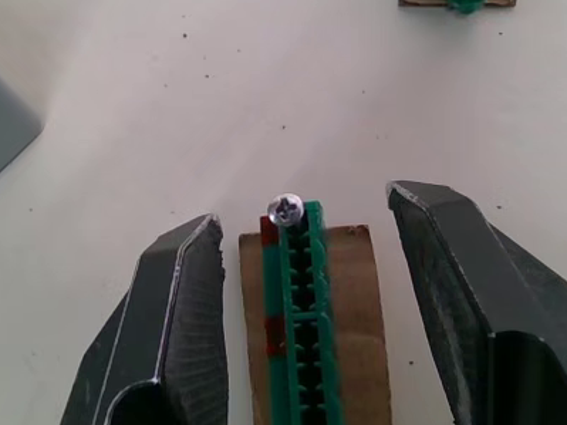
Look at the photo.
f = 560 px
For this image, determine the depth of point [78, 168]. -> 11.6 centimeters.
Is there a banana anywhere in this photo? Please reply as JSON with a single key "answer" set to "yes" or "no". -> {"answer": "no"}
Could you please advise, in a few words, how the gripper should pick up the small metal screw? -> Grip it gently by the head.
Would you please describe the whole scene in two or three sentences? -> Two dark gripper fingers reach in over a pale surface dotted with small dark specks. Between them is a narrow green strip with red patches, resting on a piece of brown cardboard, with a shiny cross-head screw at its far end. Part of another green and brown item shows at the top edge, and a grey object is at the left edge.
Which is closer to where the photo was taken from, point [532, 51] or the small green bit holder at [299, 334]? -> The small green bit holder at [299, 334].
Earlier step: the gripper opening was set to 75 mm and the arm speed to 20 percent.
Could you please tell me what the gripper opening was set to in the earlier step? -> The gripper opening was set to 75 mm.
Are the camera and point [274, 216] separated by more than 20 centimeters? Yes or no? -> No.
